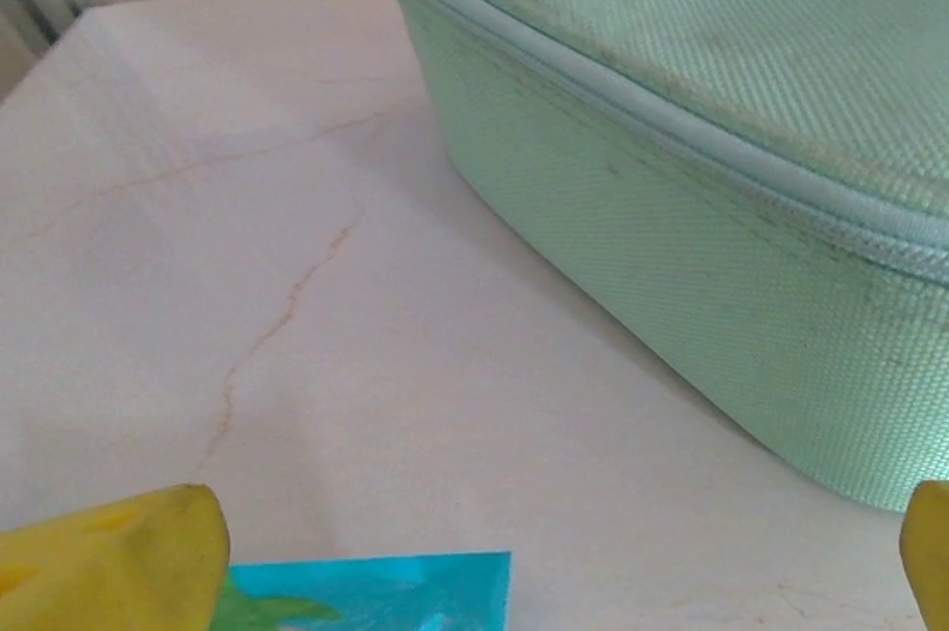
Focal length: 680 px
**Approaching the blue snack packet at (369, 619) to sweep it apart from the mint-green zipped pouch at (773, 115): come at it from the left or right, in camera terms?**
Right.

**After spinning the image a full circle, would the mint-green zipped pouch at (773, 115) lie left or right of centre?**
Right.

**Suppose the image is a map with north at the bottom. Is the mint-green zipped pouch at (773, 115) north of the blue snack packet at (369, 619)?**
No.

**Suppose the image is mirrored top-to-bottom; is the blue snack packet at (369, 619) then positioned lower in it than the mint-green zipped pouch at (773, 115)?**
No.

